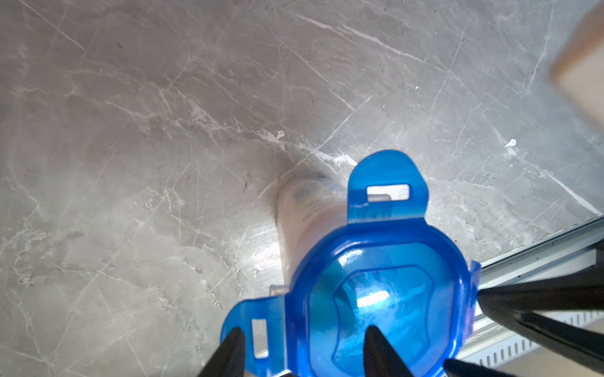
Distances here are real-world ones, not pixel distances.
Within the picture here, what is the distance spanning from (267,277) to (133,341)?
0.138 meters

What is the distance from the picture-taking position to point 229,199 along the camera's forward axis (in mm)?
232

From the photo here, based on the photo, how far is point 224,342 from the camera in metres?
0.081

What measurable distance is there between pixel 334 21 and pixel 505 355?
0.435m

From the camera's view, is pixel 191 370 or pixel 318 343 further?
pixel 191 370

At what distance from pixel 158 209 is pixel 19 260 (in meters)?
0.117

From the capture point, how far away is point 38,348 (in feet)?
0.748

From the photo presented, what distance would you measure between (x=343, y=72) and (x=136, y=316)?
28.4 cm

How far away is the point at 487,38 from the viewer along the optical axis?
0.806 ft

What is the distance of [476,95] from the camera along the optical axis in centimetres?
25.5

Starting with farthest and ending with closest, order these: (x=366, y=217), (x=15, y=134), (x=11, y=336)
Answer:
(x=11, y=336), (x=15, y=134), (x=366, y=217)

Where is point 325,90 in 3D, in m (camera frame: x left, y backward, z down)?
(-0.021, -0.229, -0.082)

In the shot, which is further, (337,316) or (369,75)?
(369,75)

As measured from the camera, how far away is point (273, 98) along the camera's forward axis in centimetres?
22.4

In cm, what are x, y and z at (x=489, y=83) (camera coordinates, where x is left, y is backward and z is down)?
(-18.8, -25.5, -9.8)

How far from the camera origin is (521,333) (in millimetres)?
107

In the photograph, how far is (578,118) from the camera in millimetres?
281
